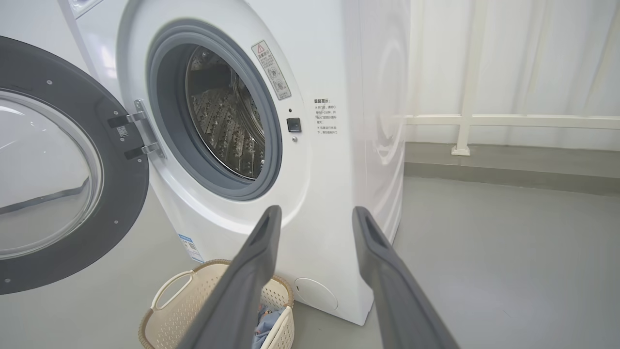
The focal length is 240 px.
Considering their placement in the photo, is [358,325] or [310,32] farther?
[358,325]

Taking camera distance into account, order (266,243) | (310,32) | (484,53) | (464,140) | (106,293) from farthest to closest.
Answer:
(464,140) > (484,53) > (106,293) > (310,32) > (266,243)

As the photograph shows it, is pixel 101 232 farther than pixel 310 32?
Yes

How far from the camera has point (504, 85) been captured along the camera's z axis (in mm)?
908

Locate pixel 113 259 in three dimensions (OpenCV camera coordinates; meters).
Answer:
(-0.749, 0.253, 0.891)

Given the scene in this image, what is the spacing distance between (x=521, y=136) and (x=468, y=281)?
85.0cm

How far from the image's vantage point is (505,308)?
1.686 feet

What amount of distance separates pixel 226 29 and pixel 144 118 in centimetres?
32.4

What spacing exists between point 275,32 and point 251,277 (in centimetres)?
30.7

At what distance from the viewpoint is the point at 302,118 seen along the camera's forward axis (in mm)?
347

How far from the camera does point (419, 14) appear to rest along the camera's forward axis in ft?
3.093

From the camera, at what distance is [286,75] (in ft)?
1.066

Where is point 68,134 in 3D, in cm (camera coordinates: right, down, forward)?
(-44.8, -10.9, 42.6)

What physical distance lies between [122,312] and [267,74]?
0.774 meters

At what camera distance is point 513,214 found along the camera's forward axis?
769 millimetres

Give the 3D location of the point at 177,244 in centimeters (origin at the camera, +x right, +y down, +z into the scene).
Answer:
(-50.4, 19.8, 90.8)

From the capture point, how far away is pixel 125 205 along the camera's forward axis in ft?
1.752

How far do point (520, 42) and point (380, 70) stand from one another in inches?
34.07

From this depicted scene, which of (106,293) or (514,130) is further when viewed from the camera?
(514,130)

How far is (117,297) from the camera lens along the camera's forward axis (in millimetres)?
721

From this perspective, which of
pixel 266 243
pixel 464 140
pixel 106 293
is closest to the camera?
pixel 266 243

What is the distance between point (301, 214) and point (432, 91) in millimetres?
985

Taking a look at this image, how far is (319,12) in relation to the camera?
253mm
